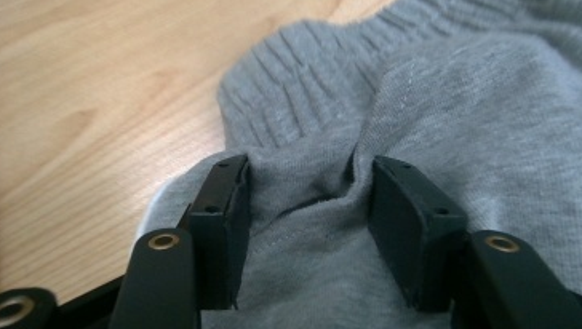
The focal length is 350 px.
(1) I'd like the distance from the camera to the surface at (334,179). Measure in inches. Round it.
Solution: 4 in
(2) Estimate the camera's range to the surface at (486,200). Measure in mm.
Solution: 97 mm
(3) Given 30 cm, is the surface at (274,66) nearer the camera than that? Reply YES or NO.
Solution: YES
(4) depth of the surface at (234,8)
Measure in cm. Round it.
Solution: 15 cm
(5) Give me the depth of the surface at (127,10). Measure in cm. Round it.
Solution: 15 cm
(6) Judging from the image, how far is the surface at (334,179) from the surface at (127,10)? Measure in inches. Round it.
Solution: 5 in
